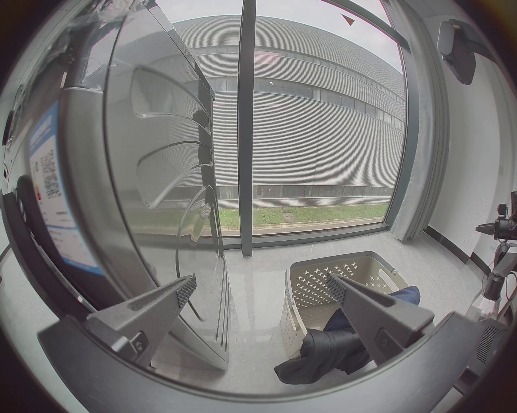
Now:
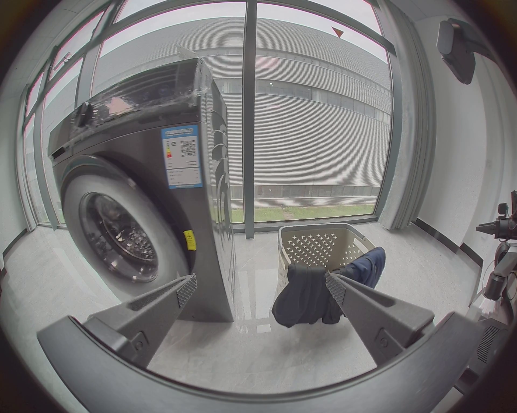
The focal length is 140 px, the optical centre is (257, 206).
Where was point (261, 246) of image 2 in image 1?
[261, 267]
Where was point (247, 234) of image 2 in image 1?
[244, 251]
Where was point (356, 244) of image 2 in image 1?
[381, 277]
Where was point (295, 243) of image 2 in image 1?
[307, 278]
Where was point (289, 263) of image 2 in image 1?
[303, 329]
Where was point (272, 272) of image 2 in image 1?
[275, 302]
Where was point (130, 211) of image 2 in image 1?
out of view
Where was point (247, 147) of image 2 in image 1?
[242, 147]
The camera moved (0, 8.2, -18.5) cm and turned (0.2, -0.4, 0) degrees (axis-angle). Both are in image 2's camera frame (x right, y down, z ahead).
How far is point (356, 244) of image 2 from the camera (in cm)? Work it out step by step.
In image 1: (381, 277)
Lens distortion: too large to triangulate
Depth by eye ≈ 54.3 cm
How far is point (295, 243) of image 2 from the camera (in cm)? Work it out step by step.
In image 1: (307, 278)
Lens distortion: too large to triangulate
Depth by eye ≈ 61.9 cm
